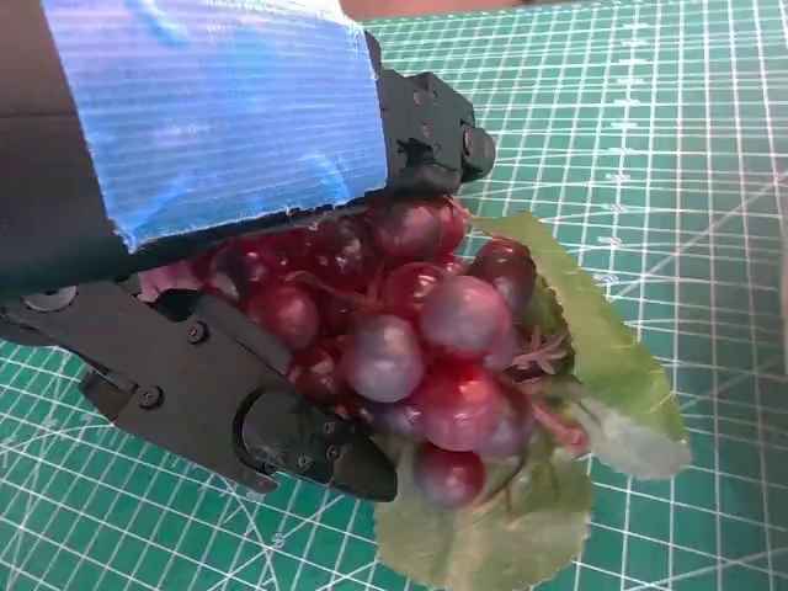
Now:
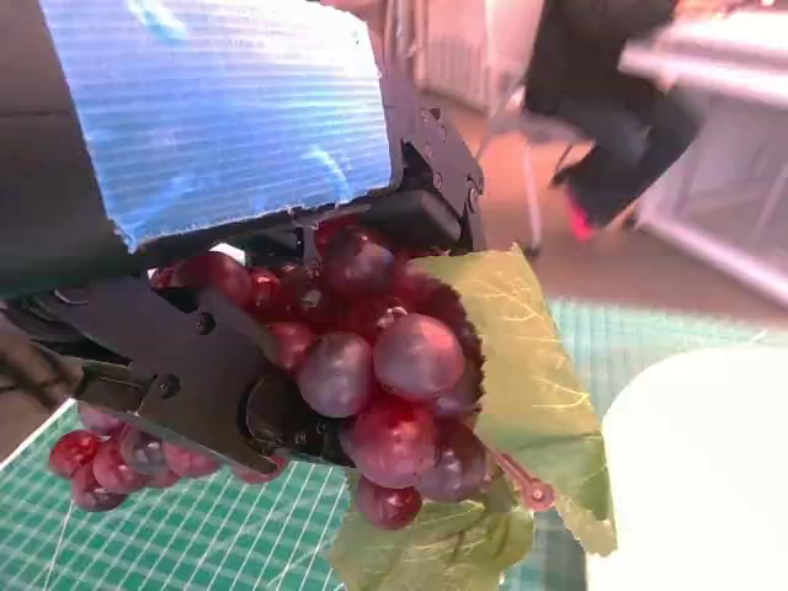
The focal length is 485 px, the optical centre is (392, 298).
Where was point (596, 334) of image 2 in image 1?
[750, 26]
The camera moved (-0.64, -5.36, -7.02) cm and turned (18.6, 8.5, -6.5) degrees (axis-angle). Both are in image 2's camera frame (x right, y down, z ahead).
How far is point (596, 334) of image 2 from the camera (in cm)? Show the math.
Match in image 1: (750, 26)
Lens distortion: small
Corrected for the turn = (750, 26) rotated by (-18.6, -8.5, 6.5) degrees = (636, 250)
Parallax in y = 250 - 334 = -84 px
Pixels from centre = 250 - 298 = -48 px
Depth = (focal length * move down - pixels from centre * move ahead) / parallax = (485 * (-5.36) - (-48) * (-7.02)) / (-84) = (-2599.6 - 336.96) / (-84) = -2936.56 / (-84) = 35.0 cm
